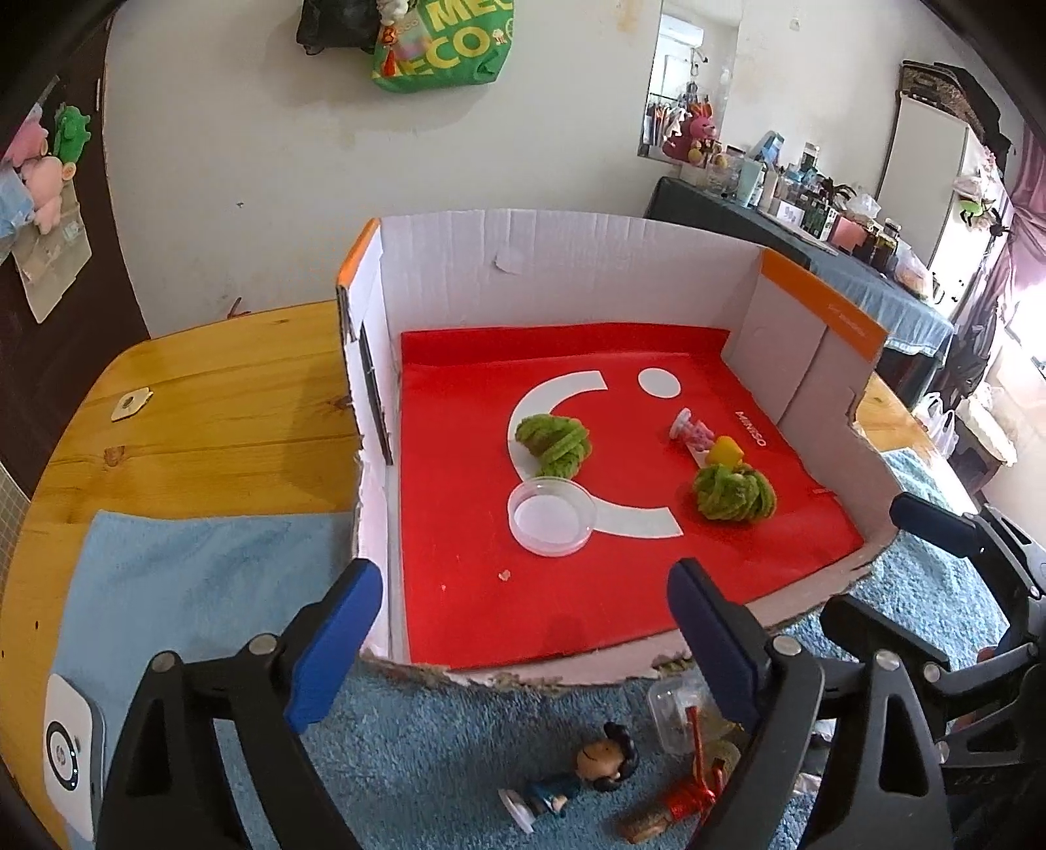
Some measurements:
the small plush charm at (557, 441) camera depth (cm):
20
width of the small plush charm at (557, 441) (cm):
4
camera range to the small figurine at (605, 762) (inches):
4
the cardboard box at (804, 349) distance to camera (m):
0.23
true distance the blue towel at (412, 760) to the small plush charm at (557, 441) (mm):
161
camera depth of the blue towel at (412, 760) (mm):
116
